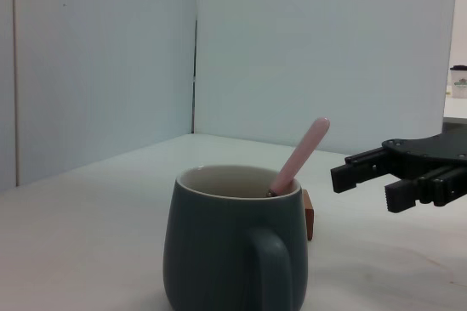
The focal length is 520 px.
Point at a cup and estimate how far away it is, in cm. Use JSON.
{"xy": [237, 257], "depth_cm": 28.7}
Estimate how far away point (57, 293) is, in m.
0.36
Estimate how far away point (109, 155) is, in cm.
74.2
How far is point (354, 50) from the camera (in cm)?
80.3
